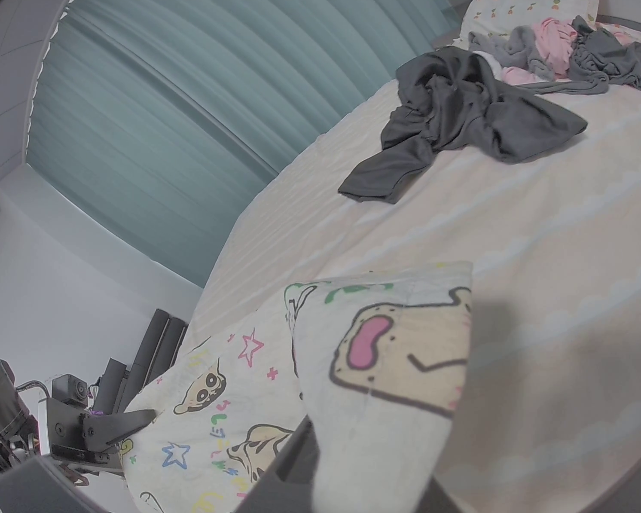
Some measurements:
Q: Find the real distance, not the image one, between the point at column 364, row 220 and the point at column 260, row 334.
a. 0.25 m
b. 0.06 m
c. 0.12 m
d. 0.03 m
A: a
Q: If you stretched a string from the point at column 141, row 344 straight to the point at column 227, row 143, how long would it be?
a. 0.91 m
b. 1.86 m
A: b
Q: I need the actual distance from the point at column 191, row 188 to the point at column 172, row 267, not the on-screen one.
a. 1.04 m
b. 2.26 m
A: a
Q: What depth does the camera see the point at column 323, row 169 at?
a. 0.67 m
b. 1.40 m
A: a
Q: In this picture, how far from the camera is the point at column 227, row 143?
a. 2.97 m
b. 1.41 m
c. 6.25 m
A: b
